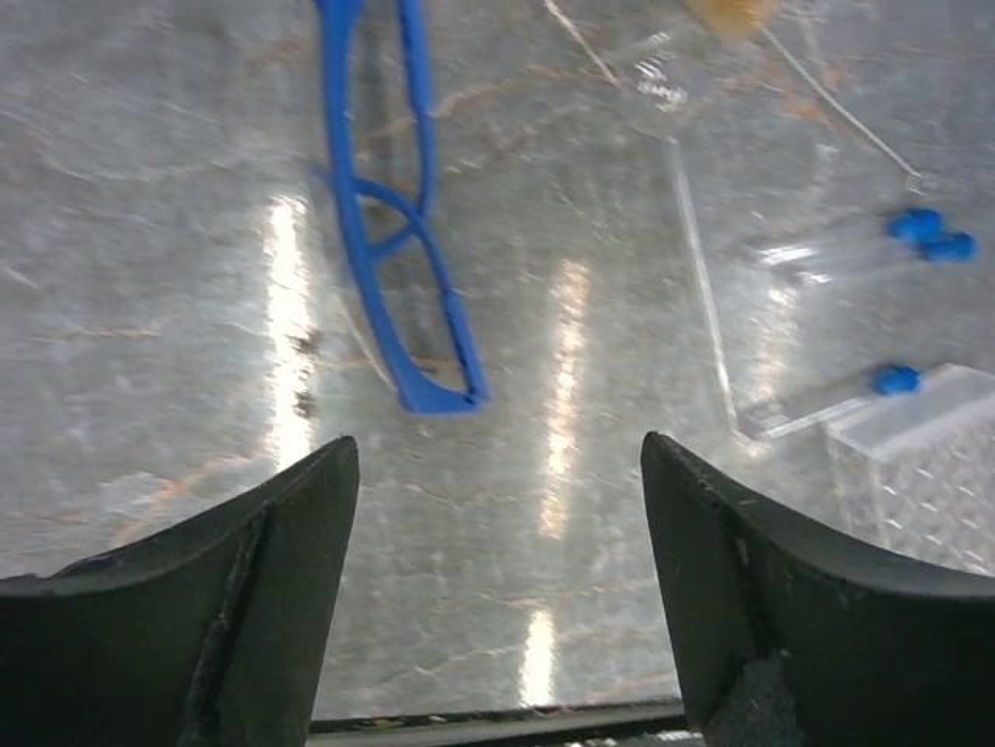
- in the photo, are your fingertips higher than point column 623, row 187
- No.
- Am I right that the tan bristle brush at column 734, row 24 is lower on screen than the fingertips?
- No.
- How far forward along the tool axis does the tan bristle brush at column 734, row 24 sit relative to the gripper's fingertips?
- The forward offset of the tan bristle brush at column 734, row 24 from the gripper's fingertips along the tool axis is 16.0 cm.
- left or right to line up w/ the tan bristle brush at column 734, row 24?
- From the hand's current position, the tan bristle brush at column 734, row 24 is to the right.
